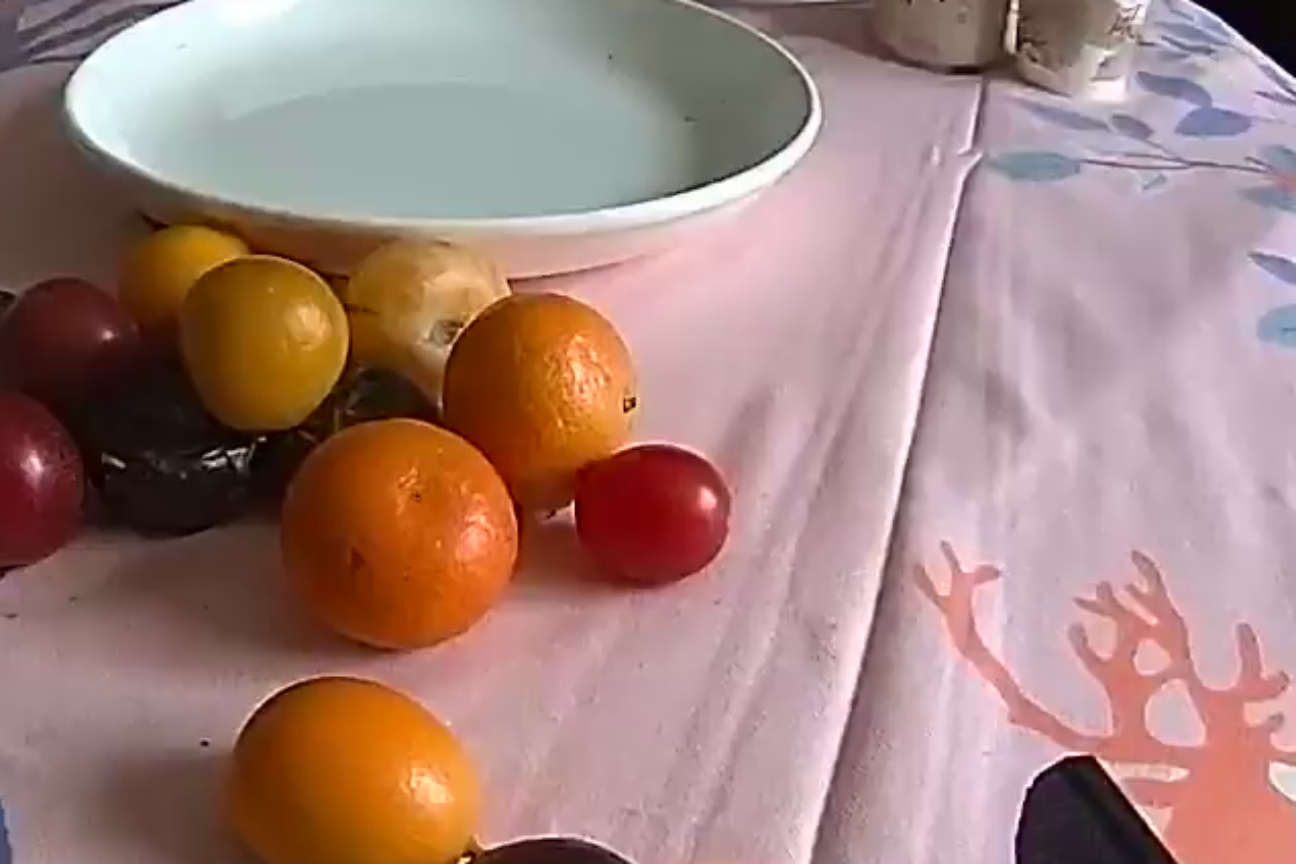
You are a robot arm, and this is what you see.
The way the white plate at (561, 121) must go, vertically in the frame, to land at the small orange at (402, 536) is down.
Camera depth of the small orange at (402, 536) relative to the white plate at (561, 121): closer.
To be in the horizontal centre of the wrist-camera image, the small orange at (402, 536) would need to be nudged to the right.
